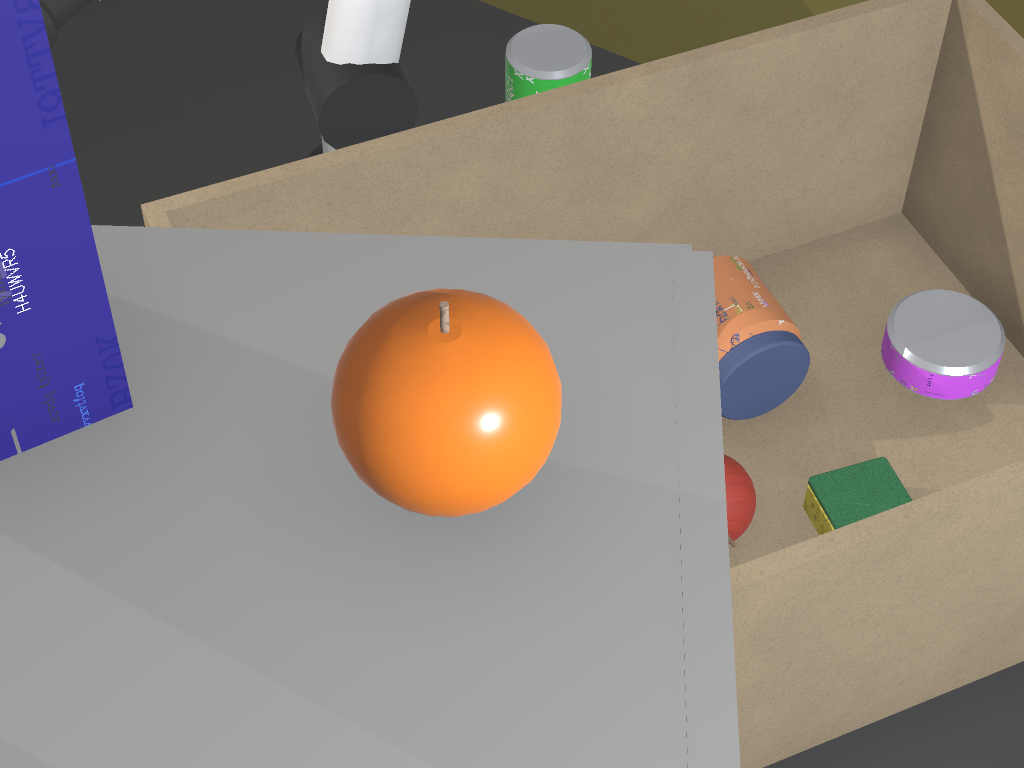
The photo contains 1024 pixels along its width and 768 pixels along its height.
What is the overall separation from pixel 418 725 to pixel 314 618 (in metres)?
0.045

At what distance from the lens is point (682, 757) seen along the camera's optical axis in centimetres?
46.7

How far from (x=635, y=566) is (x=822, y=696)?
1.944 ft

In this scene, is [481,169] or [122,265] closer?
[122,265]

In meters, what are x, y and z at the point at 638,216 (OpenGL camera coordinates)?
(0.092, 0.121, -1.295)

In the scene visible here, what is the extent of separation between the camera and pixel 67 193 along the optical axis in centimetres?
47.4

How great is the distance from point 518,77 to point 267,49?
0.298 metres

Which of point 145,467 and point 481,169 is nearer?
point 145,467

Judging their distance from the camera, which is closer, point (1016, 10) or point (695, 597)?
point (695, 597)

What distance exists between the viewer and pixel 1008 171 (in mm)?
1269

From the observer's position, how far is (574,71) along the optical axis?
1355mm

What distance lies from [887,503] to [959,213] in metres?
0.273

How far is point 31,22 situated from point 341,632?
18.0cm

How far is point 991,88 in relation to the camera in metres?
1.257

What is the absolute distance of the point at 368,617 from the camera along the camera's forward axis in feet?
1.624

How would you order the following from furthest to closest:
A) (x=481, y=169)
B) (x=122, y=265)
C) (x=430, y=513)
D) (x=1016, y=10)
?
(x=1016, y=10), (x=481, y=169), (x=122, y=265), (x=430, y=513)

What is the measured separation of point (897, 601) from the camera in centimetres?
101.5

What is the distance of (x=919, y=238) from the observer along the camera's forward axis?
4.613ft

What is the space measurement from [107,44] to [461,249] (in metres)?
1.056

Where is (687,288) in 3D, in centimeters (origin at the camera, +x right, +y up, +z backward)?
(5.7, 3.1, -57.9)

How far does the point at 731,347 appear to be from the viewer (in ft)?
4.038

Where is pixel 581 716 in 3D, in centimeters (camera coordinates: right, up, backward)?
(1.8, -8.8, -47.5)

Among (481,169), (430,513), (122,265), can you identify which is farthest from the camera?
(481,169)
